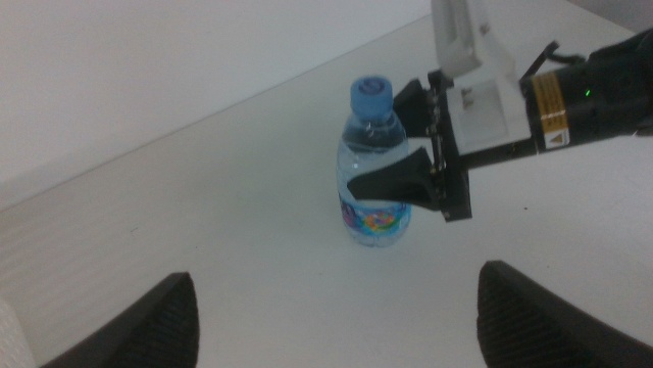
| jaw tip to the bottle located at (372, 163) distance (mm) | 258 |
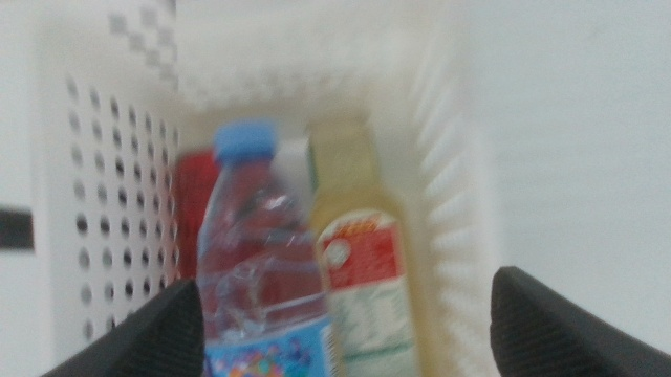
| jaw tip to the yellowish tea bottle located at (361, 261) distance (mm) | 131 |
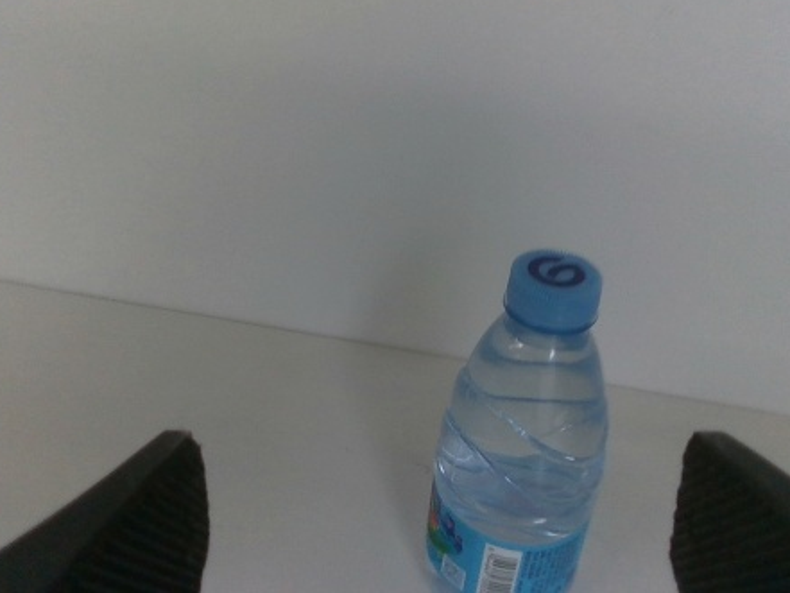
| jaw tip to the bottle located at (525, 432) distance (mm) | 195 |
